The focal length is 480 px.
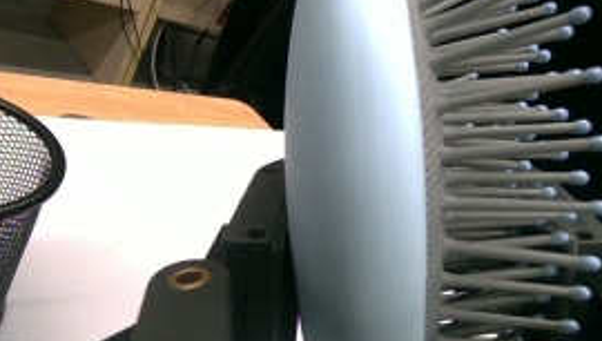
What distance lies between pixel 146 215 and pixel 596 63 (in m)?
0.981

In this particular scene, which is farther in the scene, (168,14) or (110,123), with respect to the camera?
(168,14)

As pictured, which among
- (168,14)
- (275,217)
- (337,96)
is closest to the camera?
(337,96)

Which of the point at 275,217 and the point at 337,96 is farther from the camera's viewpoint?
the point at 275,217

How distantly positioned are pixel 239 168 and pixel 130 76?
1301 mm

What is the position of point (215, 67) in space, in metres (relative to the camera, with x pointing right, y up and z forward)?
(-0.265, 0.321, 1.535)

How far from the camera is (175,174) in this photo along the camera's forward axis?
42.1 cm

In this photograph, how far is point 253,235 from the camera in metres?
0.082

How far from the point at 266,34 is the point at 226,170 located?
1037mm

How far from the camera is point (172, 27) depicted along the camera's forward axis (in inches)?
65.45

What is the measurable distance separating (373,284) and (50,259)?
0.906ft

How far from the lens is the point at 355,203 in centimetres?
6.4

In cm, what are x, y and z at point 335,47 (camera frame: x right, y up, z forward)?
(0.5, 1.6, 6.5)

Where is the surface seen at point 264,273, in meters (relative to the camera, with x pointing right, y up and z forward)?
(-0.006, -0.016, 0.078)

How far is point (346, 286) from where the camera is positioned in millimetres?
66

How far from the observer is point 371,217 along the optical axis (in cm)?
6.3

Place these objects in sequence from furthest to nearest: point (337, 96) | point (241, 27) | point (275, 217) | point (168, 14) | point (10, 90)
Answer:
1. point (168, 14)
2. point (241, 27)
3. point (10, 90)
4. point (275, 217)
5. point (337, 96)

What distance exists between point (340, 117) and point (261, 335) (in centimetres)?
4.0

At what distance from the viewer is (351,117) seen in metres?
0.063

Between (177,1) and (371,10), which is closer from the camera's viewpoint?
(371,10)

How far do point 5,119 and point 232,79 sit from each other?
1.319 m

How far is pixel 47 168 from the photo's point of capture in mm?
213

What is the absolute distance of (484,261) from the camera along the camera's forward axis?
0.080 metres
